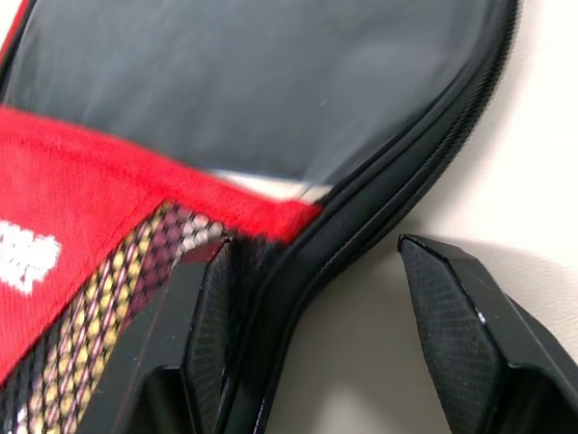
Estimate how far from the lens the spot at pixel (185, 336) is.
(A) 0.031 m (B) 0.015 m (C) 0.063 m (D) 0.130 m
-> (C)
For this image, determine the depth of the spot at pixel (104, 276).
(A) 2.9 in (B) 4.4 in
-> (B)
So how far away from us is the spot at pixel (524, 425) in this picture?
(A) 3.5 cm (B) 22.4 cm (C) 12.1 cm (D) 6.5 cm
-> (D)
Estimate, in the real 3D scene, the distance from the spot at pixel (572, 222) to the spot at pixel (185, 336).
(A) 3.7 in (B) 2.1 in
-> (A)
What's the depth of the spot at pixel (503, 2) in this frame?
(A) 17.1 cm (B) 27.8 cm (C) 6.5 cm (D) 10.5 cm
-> (D)
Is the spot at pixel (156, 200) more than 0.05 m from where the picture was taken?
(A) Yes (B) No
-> (A)
